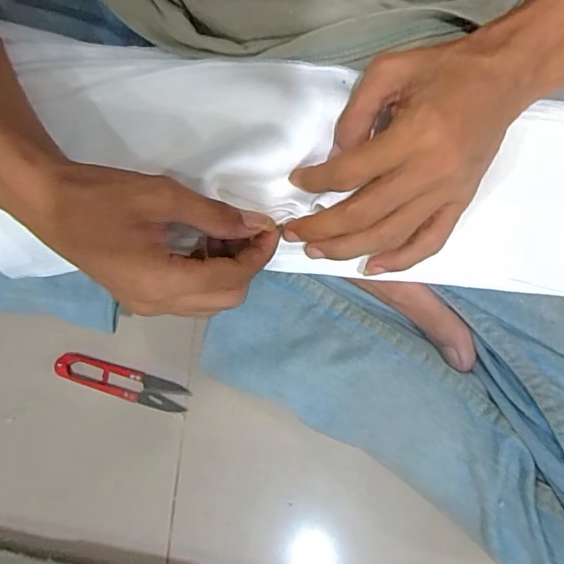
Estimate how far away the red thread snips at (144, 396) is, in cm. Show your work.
Opposite edges: (53, 366), (186, 408)
Real size ≈ 10.7 cm
Size in pixels = √((186 − 53)² + (408 − 366)²) = 139 px
Focal length ≈ 480 px
Depth = focal length × real size ÷ size in pixels = 480 × 10.7 ÷ 139 = 36.9 cm
